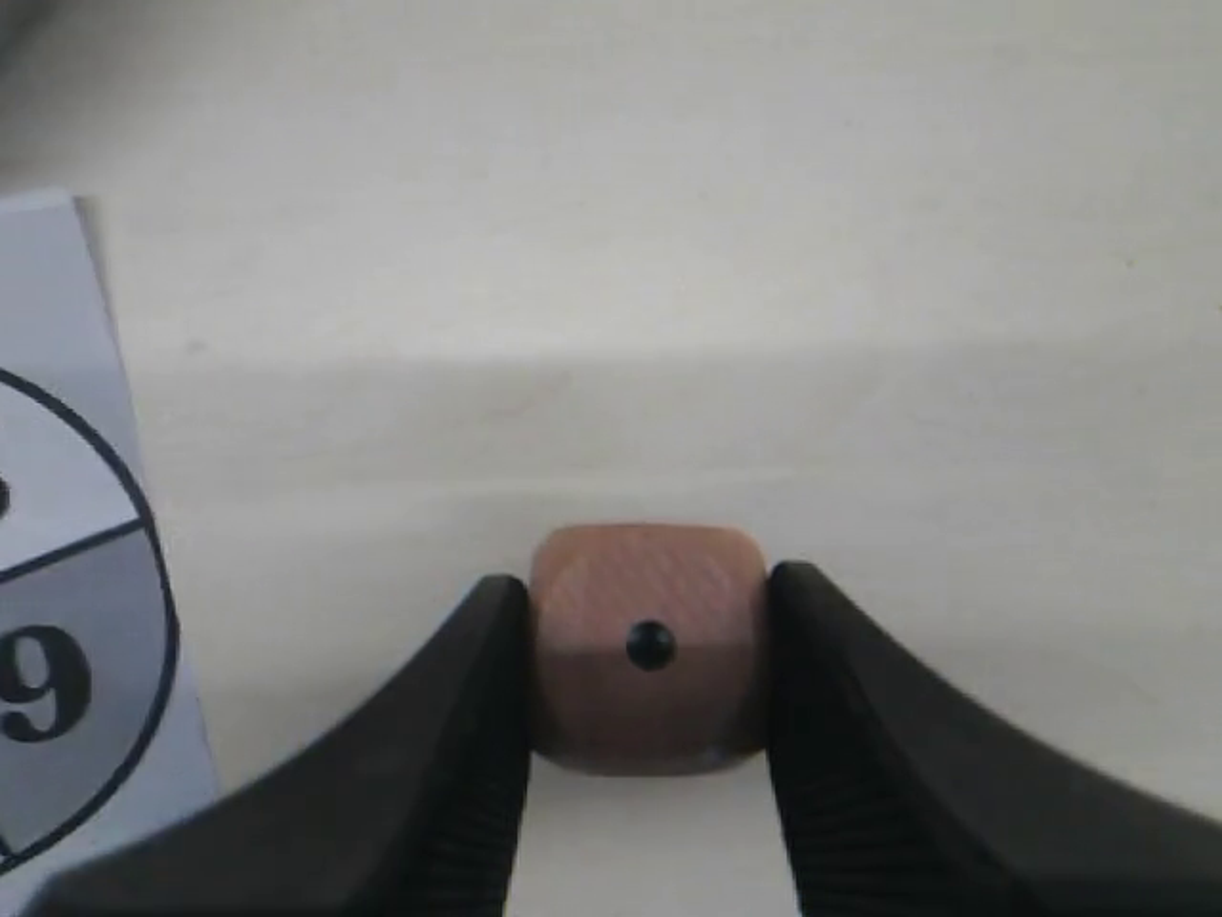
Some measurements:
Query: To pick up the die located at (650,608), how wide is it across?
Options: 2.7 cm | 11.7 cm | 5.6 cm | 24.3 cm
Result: 2.7 cm
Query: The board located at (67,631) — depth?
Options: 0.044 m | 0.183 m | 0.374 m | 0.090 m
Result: 0.183 m
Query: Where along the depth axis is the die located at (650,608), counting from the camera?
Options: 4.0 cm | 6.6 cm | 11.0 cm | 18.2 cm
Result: 11.0 cm
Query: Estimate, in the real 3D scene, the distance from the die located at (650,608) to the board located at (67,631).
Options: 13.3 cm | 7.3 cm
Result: 13.3 cm
